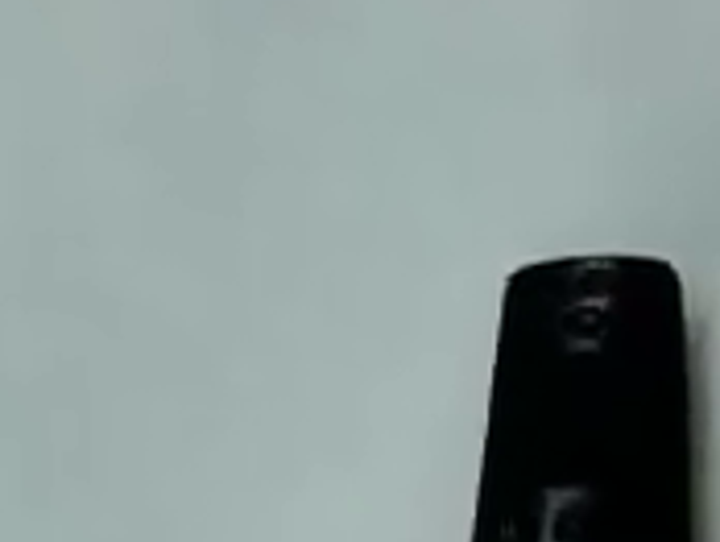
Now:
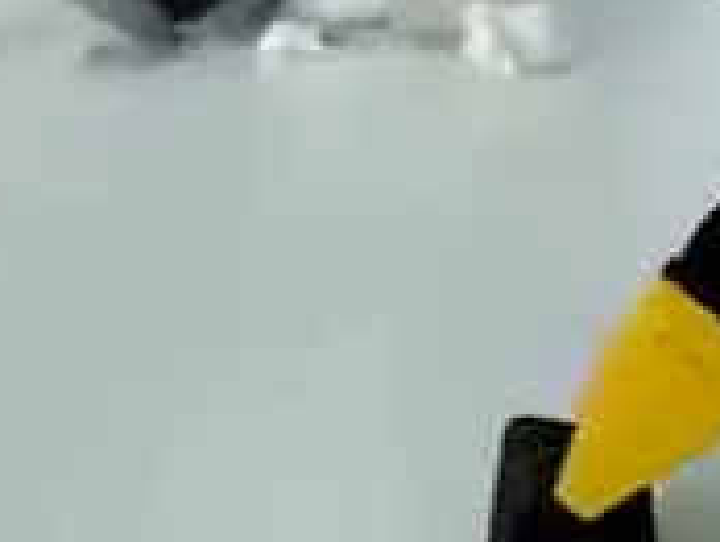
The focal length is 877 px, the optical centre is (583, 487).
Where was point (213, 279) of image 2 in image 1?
[327, 118]
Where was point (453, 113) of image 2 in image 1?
out of view
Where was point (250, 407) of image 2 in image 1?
[405, 253]
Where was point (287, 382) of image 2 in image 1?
[439, 217]
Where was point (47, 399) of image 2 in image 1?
[182, 294]
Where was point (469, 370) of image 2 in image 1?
[631, 167]
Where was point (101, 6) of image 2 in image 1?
out of view
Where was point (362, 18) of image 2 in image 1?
out of view
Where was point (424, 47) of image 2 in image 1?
out of view
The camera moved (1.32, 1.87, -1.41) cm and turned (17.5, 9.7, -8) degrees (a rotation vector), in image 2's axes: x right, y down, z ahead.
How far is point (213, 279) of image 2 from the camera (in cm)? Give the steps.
Match in image 1: (327, 118)
Lens distortion: too large to triangulate
Depth by eye: about 25.8 cm
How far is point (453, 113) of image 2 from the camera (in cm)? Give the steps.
Match in image 1: out of view, so can't triangulate
Depth by eye: about 43.1 cm
